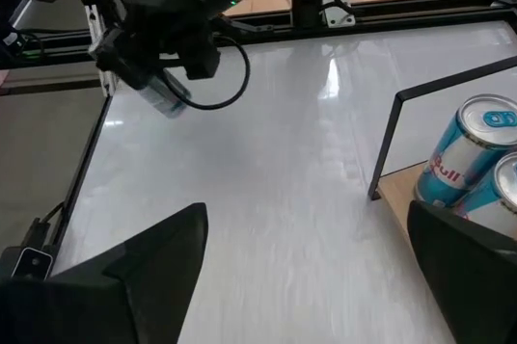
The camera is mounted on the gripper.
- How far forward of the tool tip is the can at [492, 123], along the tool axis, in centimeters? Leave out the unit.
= 13.9
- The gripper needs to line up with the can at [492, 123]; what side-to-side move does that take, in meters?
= 0.154 to the right
